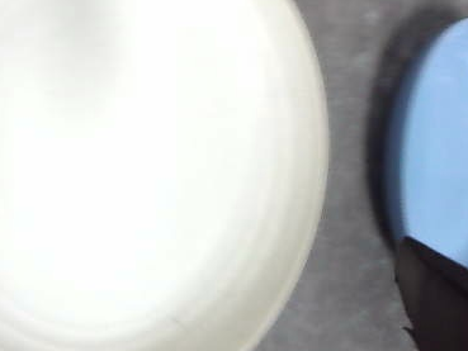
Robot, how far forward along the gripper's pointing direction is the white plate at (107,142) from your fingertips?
11.7 centimeters
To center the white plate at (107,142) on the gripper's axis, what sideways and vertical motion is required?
3.4 centimeters to the left, then 2.3 centimeters down
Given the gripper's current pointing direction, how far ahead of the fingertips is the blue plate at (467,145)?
28.5 centimeters
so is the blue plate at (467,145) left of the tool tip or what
No
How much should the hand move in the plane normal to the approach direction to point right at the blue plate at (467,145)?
20.4 centimeters to the right, then 9.5 centimeters down
